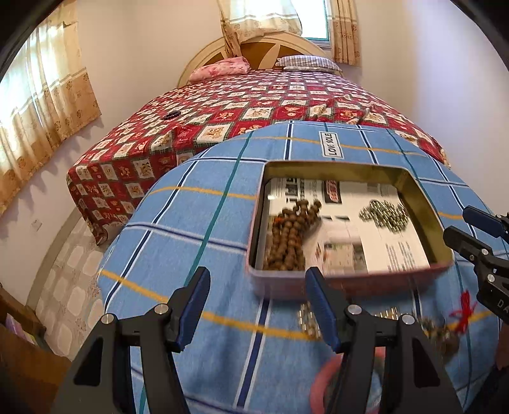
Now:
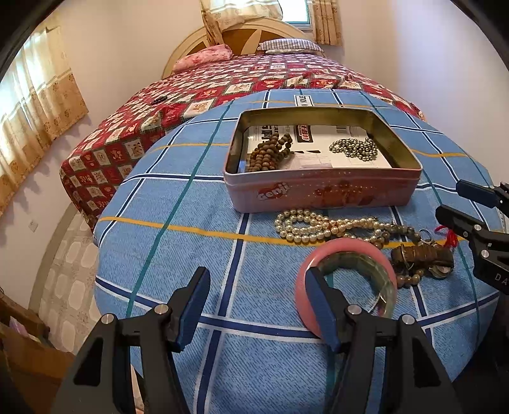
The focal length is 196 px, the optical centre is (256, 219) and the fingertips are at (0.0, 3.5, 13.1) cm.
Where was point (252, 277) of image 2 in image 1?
[270, 372]
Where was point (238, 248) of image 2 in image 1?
[257, 341]
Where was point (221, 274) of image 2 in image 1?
[240, 367]
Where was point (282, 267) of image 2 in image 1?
[300, 363]
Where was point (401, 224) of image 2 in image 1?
[420, 314]
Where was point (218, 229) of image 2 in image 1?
[236, 317]
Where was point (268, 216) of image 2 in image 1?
[289, 304]
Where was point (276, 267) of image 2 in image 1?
[294, 363]
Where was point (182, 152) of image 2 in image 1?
[194, 201]
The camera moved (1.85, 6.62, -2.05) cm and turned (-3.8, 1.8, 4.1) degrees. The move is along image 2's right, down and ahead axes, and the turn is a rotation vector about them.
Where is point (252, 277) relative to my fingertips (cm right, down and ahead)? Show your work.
Match in image 1: (270, 372)
Lens distortion: too large to triangulate
Depth ≈ 14.7 cm
Right of the camera ≈ -0.3 cm
Down from the camera ≈ 4.5 cm
From the fingertips = (right, down, depth) − fingertips = (-0.3, 4.5, 14.7) − (0.0, 3.5, 13.1) = (-0.3, 1.0, 1.6) cm
Is that point where the fingertips would close? maybe
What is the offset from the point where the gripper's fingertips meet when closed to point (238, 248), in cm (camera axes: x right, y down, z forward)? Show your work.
Match in image 1: (257, 341)
Lens distortion: too large to triangulate
Depth ≈ 16.5 cm
Right of the camera = (x − centre x) × depth ÷ focal length = (238 − 256) × 16.5 ÷ 196 = -1.5 cm
Down from the camera = (y − centre y) × depth ÷ focal length = (248 − 219) × 16.5 ÷ 196 = 2.4 cm
From the fingertips = (right, down, depth) − fingertips = (-1.5, 2.4, 16.5) − (0.0, 3.5, 13.1) = (-1.5, -1.1, 3.4) cm
Is that point where the fingertips would close? no
